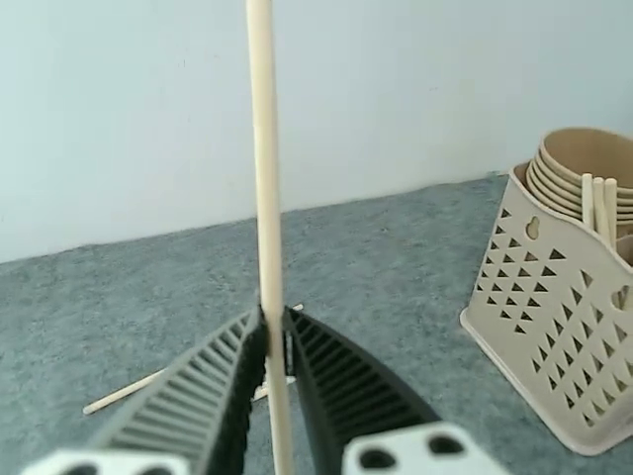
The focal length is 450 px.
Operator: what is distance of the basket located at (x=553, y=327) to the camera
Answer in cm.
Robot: ~29.6 cm
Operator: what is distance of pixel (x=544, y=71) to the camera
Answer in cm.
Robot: ~52.6 cm
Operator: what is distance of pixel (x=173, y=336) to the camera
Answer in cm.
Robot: ~38.5 cm
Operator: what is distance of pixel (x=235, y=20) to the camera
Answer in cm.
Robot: ~38.5 cm
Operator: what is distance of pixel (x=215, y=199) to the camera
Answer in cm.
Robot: ~48.6 cm
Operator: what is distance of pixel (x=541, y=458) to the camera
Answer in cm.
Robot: ~31.0 cm
